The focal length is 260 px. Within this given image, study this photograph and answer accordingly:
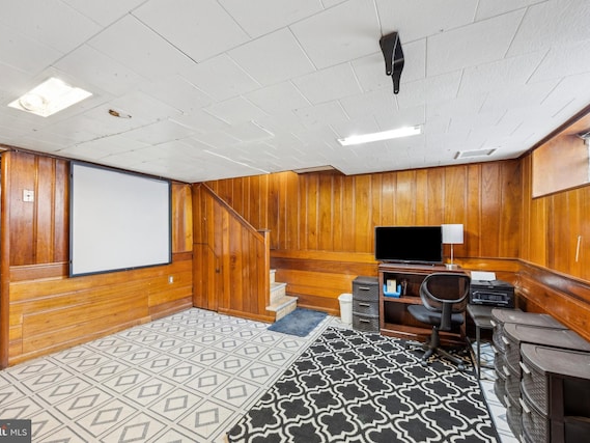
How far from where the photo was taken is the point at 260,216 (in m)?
5.02

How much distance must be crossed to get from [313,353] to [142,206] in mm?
3365

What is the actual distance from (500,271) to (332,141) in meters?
2.89

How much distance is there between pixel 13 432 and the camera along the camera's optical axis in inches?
74.4

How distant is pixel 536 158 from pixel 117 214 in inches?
212

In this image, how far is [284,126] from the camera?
228cm

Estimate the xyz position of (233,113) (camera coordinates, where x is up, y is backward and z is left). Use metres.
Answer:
(0.85, -2.02, 0.49)

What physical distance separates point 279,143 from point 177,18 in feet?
5.63

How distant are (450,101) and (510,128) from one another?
0.97m

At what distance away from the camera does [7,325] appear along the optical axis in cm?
274

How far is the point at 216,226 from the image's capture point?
470 cm

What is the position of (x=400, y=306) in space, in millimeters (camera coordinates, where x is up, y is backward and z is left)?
(-1265, -3855, -1565)

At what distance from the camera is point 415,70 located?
1482 mm

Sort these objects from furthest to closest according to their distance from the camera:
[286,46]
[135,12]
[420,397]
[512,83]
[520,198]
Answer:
[520,198]
[420,397]
[512,83]
[286,46]
[135,12]

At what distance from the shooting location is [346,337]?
3.48 meters

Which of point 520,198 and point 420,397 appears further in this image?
point 520,198

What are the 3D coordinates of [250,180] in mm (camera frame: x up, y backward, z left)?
(825, -5063, 898)

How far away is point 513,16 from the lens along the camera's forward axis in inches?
43.3

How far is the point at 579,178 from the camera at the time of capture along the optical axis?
2.38 meters

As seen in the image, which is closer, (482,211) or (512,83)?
(512,83)

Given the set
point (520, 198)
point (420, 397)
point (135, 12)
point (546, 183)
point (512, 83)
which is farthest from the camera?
point (520, 198)

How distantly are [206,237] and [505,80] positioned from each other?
14.8 feet
